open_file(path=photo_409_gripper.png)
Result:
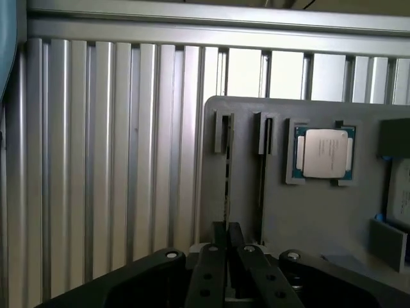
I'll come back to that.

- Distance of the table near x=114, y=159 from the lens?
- 23.5cm.
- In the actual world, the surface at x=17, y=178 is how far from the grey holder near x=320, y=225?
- 28.9cm.
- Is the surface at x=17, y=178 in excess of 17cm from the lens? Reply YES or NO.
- YES.
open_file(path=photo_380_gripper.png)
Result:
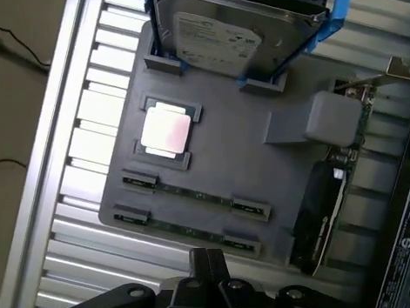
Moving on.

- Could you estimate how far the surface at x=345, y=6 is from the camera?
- 18.5cm.
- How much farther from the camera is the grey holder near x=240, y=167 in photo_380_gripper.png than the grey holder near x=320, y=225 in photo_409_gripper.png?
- 10.6cm.
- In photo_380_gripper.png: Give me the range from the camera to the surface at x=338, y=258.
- 36.0cm.
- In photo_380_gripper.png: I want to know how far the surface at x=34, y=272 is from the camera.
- 33.8cm.
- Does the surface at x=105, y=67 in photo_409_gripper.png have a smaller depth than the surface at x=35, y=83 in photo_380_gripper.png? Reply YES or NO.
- YES.
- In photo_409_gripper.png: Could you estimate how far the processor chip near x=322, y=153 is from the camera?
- 21.7cm.
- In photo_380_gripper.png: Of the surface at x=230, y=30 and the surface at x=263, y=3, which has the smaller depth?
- The surface at x=263, y=3.
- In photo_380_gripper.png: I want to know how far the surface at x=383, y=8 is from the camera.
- 35.6cm.
